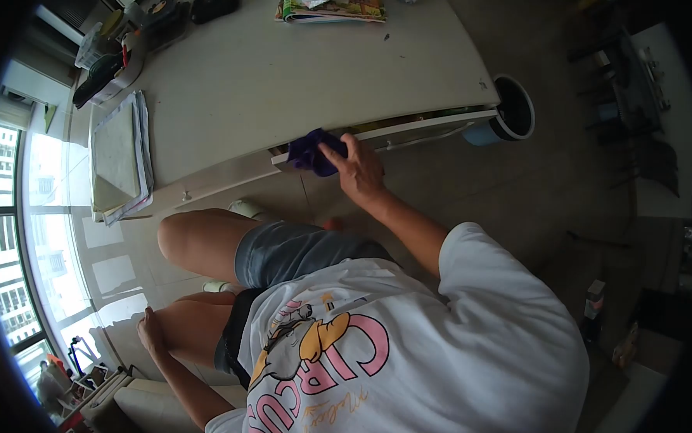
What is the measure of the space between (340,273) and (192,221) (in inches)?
11.61

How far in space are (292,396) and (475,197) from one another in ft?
3.278

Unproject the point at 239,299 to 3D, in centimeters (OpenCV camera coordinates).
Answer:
(-19.0, 15.0, 37.8)

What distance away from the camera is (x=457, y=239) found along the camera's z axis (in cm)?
31.0

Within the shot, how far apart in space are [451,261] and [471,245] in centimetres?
4.2

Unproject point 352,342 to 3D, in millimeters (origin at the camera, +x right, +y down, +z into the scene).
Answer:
(6, 112, 192)

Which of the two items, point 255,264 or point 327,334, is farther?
point 255,264

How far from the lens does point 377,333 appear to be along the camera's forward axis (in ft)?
0.627

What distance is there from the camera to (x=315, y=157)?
43.8 centimetres

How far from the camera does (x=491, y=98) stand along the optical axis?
0.475 metres

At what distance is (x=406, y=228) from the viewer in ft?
1.297

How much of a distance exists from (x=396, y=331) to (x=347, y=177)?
0.950 feet

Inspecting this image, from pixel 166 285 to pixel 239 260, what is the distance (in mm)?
751

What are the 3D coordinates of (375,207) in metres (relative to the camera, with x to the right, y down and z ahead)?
(0.052, -0.016, 0.415)

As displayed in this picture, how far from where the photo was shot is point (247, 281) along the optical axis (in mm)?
389

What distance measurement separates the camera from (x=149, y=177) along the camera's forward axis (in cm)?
38.7

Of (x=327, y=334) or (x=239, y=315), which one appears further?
(x=239, y=315)

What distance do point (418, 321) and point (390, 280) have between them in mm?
167

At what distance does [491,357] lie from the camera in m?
0.119

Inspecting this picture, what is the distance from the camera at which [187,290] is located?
78.9 centimetres
